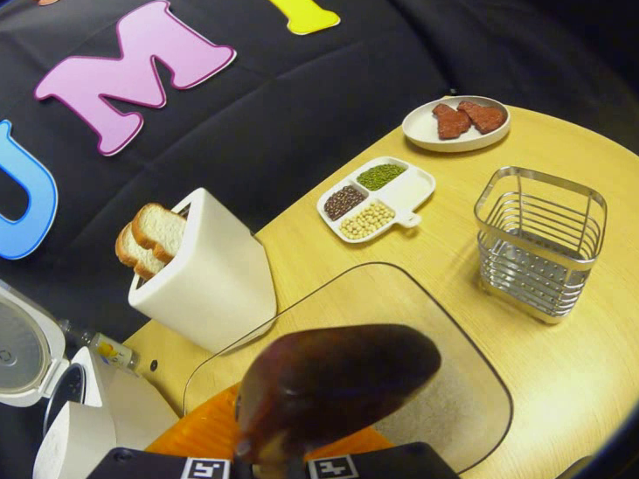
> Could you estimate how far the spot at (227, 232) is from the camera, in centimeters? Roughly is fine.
About 36 centimeters.
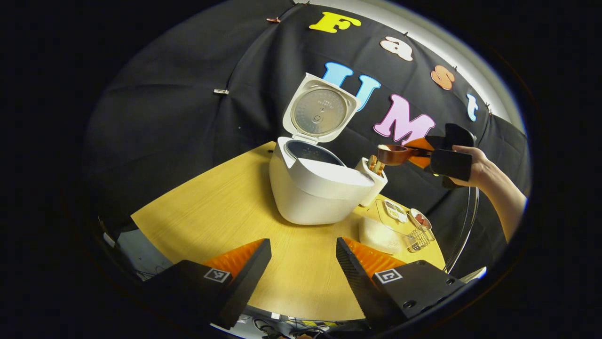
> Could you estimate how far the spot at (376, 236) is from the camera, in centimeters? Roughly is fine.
About 39 centimeters.
